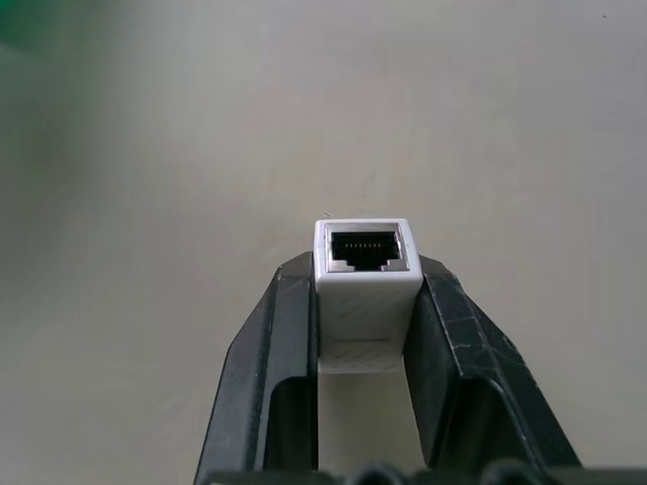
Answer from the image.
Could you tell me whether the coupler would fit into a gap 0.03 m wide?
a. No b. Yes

b

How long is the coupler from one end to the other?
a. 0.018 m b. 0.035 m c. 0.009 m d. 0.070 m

b

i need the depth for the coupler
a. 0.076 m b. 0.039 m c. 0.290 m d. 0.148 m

a

